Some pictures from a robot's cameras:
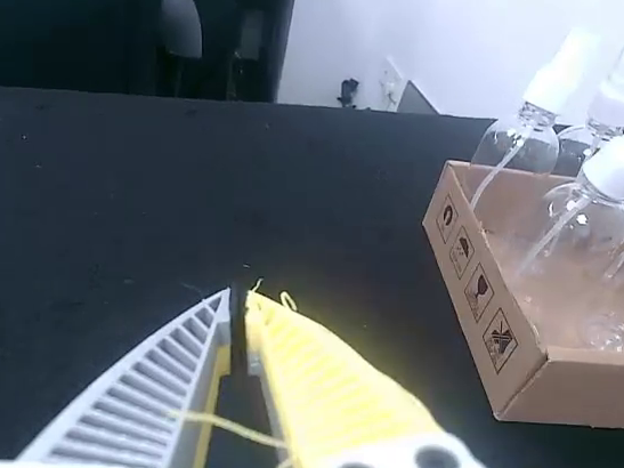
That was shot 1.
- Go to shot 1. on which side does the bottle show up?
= right
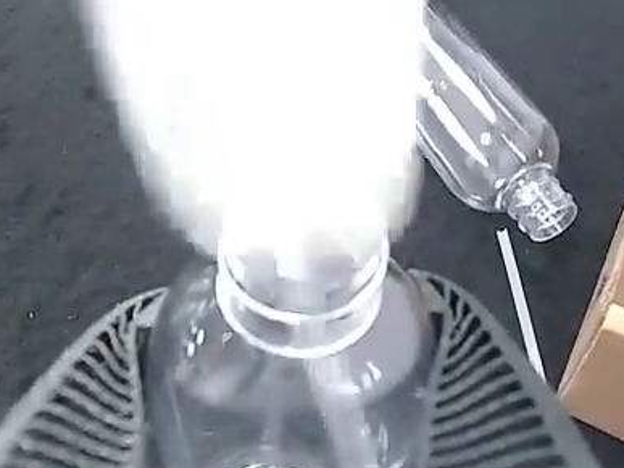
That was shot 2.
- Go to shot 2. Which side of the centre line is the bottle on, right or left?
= right
